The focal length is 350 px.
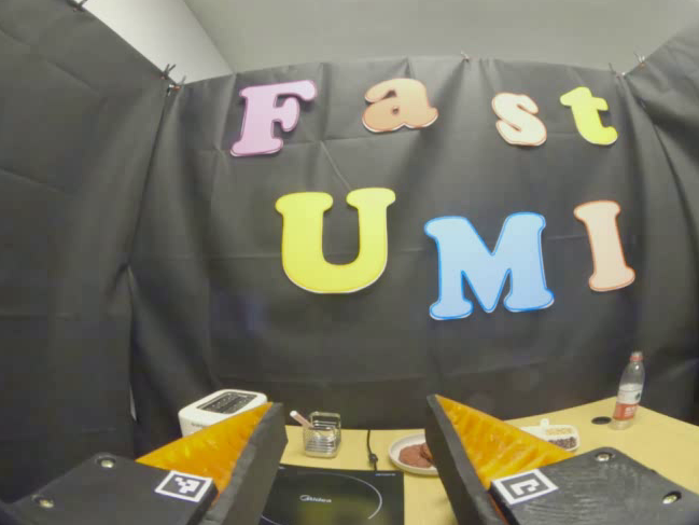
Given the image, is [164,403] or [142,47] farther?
[142,47]

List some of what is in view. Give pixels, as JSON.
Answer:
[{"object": "induction cooktop", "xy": [334, 523]}]

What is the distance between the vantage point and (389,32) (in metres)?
2.131

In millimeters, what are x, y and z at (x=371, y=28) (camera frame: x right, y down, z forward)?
(159, -2053, 2102)

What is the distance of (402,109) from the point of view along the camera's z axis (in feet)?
3.624

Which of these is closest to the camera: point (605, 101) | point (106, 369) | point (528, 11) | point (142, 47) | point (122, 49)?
point (106, 369)

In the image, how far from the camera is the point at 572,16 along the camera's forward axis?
153.2cm

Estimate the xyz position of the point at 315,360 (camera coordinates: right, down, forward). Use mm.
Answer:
(-100, 325, 965)

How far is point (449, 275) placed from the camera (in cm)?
97.3

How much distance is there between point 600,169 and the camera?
1.002 meters

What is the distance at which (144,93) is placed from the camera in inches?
42.24

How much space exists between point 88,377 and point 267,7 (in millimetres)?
2821

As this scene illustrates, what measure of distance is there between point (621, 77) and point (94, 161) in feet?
7.418

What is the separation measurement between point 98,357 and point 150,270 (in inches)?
14.97

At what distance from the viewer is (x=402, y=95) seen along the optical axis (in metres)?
1.122

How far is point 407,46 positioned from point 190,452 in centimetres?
302.9

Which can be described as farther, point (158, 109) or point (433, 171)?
point (158, 109)

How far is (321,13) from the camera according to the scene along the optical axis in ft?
6.443
